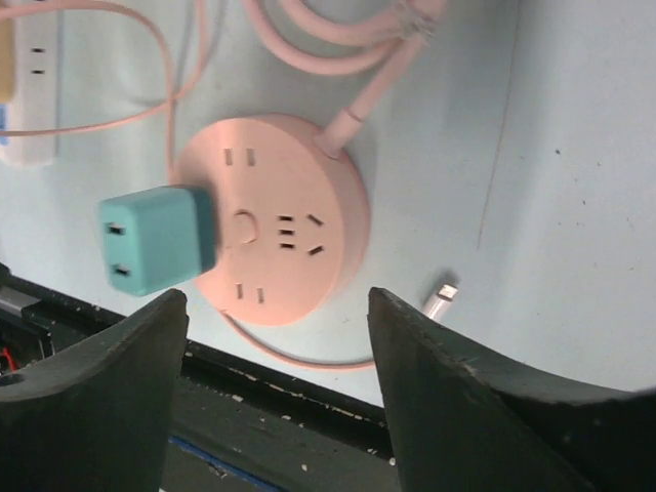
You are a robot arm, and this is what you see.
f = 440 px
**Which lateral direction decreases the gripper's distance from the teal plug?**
Left

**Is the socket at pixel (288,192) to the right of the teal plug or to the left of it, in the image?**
Right

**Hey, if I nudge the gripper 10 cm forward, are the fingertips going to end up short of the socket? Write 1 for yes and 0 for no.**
0

